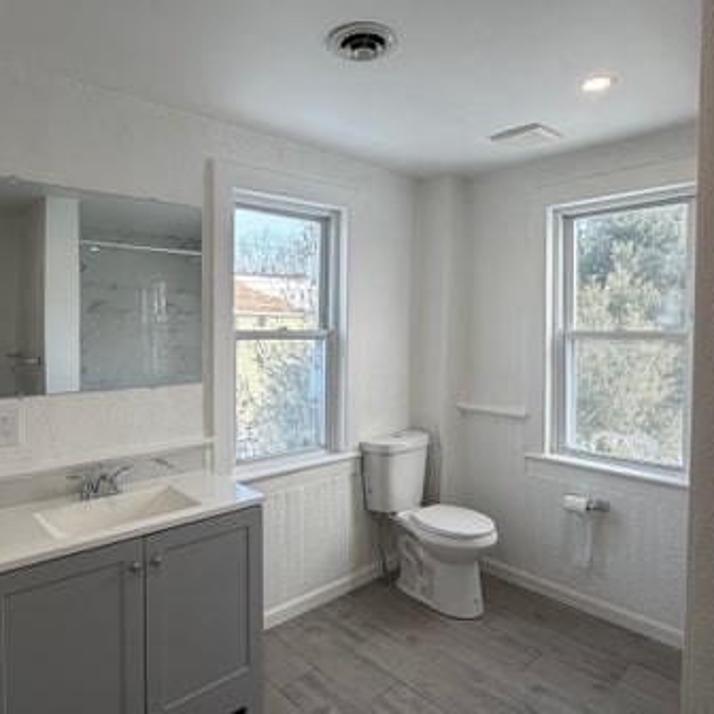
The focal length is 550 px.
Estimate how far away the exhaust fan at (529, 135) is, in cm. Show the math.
Edges: (488, 138), (561, 134)
Physical size ~ 33.4 cm
Size in pixels = sqrt((561 - 488)**2 + (138 - 134)**2) = 73 px
Distance = focal length * physical size / size in pixels = 550 * 33.4 / 73 = 251.6 cm
